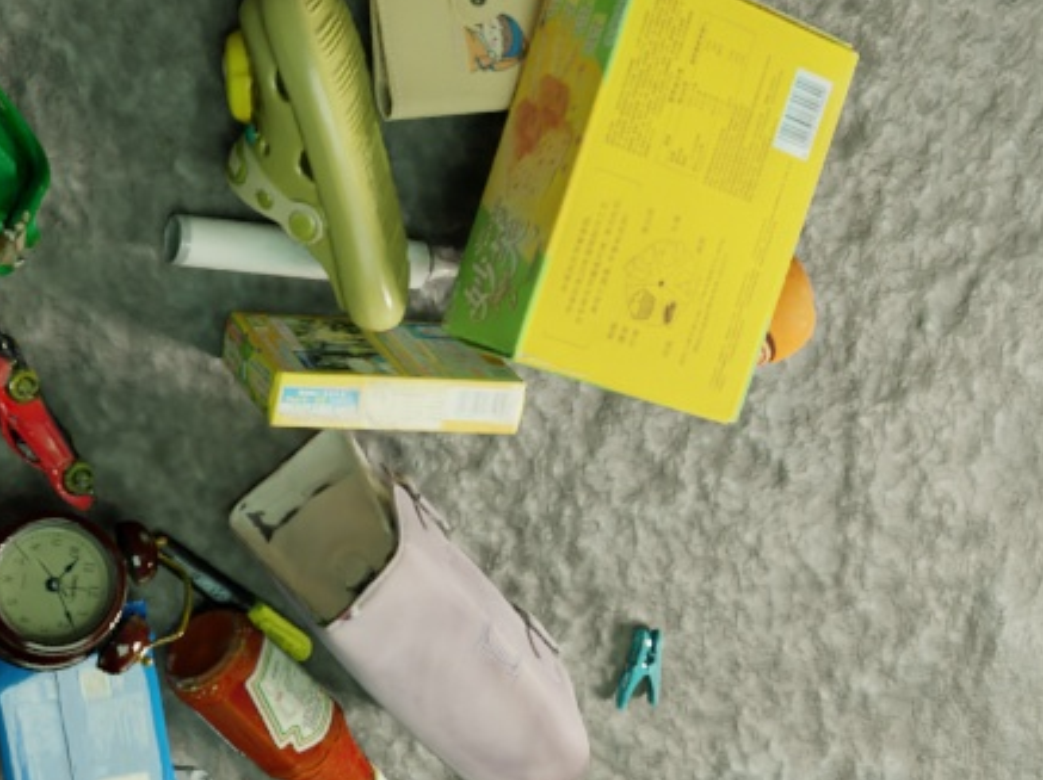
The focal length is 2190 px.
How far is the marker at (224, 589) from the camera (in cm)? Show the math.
Edges: (155, 541), (313, 653)
True size across the view ≈ 10.7 cm
Size in the image = sqrt((313 - 155)^2 + (653 - 541)^2) = 194 px
Distance from the camera = focal length * true size / size in the image = 2190 * 10.7 / 194 = 120.8 cm
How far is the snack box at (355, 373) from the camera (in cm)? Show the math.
Edges: (226, 365), (524, 379)
True size across the view ≈ 15.6 cm
Size in the image = sqrt((524 - 226)^2 + (379 - 365)^2) = 298 px
Distance from the camera = focal length * true size / size in the image = 2190 * 15.6 / 298 = 114.6 cm
